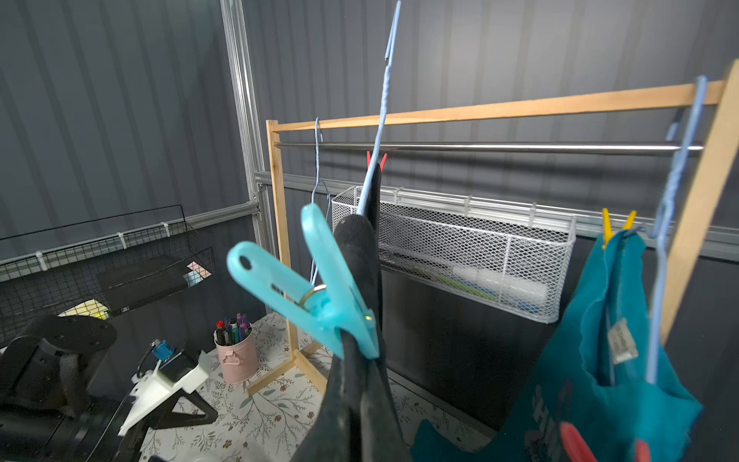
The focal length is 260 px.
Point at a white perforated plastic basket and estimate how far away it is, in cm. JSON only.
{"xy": [478, 247], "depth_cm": 38.1}
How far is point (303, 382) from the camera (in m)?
0.671
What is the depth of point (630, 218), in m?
0.297
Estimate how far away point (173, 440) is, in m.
0.550
